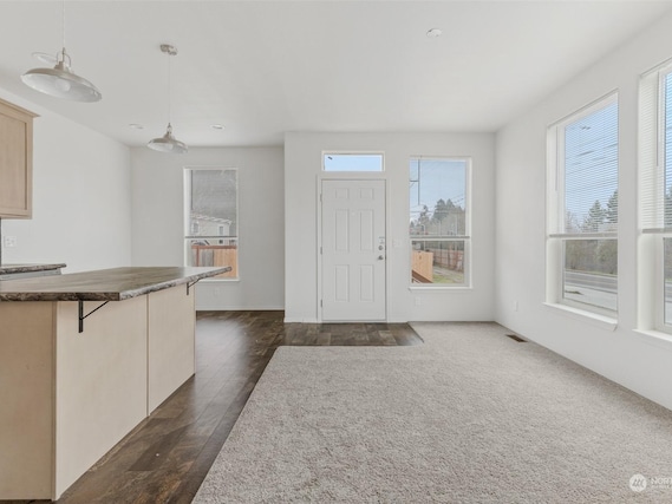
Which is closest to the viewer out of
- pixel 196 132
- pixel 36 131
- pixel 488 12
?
pixel 488 12

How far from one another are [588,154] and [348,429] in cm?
329

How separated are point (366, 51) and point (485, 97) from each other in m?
1.69

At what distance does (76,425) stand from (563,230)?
435cm

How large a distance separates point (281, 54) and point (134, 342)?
249 cm

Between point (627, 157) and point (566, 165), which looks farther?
point (566, 165)

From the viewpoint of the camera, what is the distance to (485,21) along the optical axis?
2.70 m

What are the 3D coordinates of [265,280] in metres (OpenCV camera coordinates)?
(-1.18, 0.47, 6.32)

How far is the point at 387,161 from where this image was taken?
213 inches

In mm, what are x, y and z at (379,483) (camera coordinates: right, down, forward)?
(203, 1076, 1760)

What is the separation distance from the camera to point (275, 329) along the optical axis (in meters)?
4.96

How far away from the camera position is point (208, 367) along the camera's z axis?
353 cm

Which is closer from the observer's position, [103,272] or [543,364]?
[103,272]

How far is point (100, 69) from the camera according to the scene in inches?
135

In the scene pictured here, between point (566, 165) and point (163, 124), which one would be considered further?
point (163, 124)

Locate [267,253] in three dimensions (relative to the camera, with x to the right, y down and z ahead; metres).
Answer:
(-1.14, 0.02, 6.31)

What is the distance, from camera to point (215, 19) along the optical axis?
268 centimetres

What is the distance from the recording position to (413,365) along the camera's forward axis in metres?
3.50

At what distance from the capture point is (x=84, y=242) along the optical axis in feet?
17.1

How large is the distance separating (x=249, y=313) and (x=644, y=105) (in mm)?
5352

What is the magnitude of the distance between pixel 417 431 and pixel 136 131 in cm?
534

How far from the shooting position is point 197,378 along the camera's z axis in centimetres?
325

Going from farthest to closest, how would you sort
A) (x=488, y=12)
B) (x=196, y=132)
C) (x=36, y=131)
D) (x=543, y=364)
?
(x=196, y=132)
(x=36, y=131)
(x=543, y=364)
(x=488, y=12)
